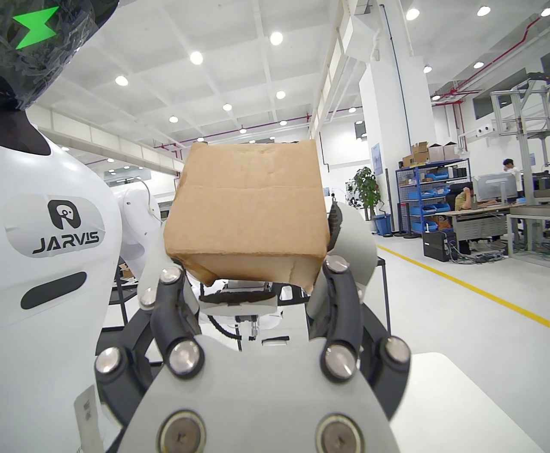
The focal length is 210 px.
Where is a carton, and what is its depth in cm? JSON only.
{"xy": [249, 214], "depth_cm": 10.7}
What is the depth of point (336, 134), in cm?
673.7
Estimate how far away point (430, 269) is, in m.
2.919
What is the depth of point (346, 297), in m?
0.076
